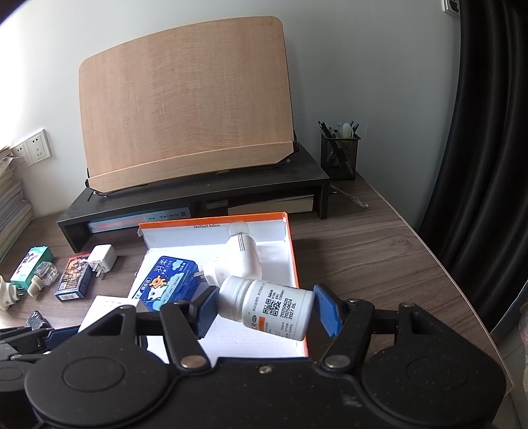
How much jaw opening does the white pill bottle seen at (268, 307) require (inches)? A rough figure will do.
1 inch

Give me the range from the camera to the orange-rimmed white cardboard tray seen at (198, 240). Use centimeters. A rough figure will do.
37 centimeters

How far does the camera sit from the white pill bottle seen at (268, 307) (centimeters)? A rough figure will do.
12 centimeters

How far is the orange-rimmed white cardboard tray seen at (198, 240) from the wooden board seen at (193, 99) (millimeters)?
234 millimeters

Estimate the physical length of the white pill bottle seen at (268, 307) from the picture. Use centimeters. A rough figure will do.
5 centimeters

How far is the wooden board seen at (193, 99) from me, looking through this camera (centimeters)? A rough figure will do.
35 centimeters

